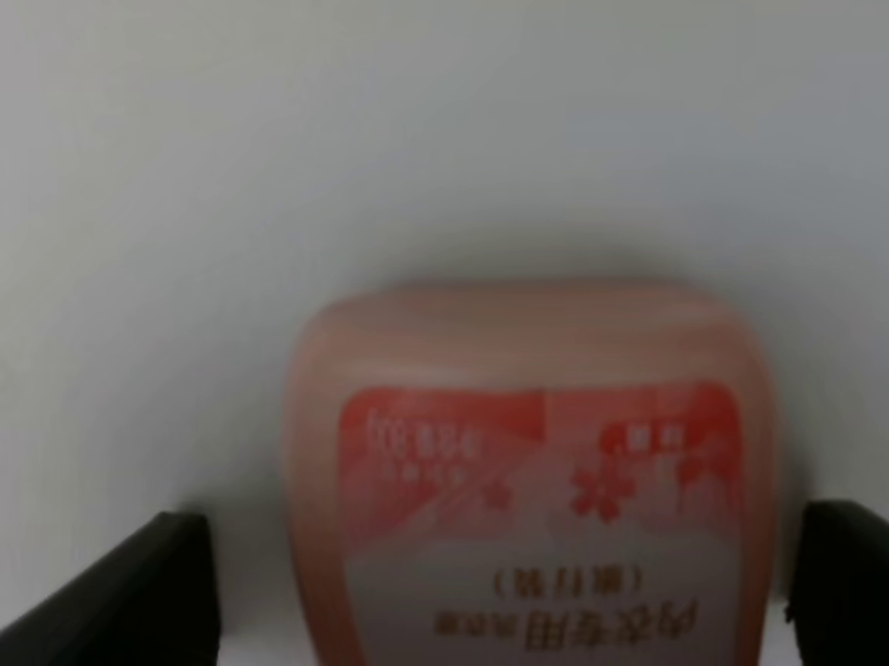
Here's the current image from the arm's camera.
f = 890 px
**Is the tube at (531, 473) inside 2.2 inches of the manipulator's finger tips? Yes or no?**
Yes

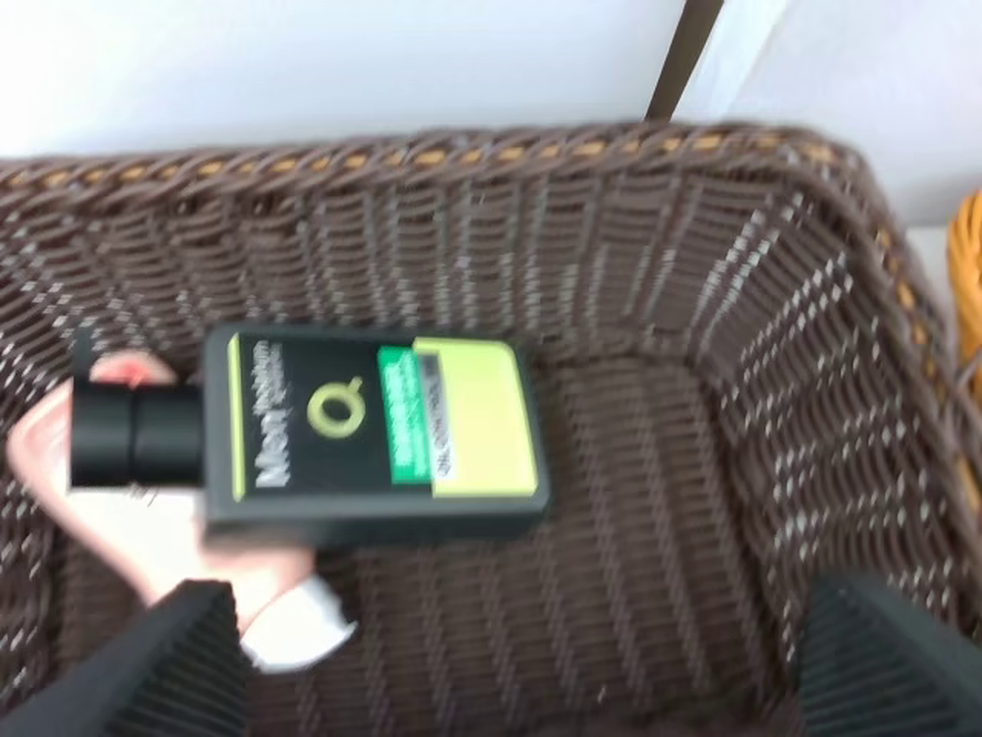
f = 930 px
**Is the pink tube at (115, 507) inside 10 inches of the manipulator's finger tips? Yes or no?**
Yes

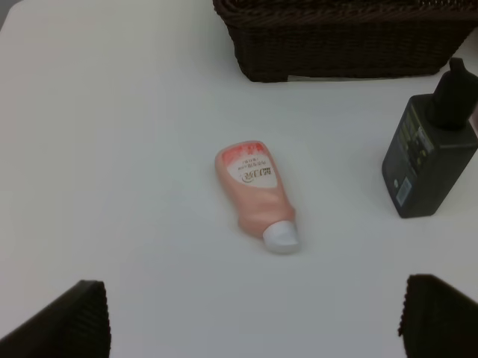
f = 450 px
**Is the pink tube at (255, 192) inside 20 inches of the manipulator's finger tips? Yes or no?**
Yes

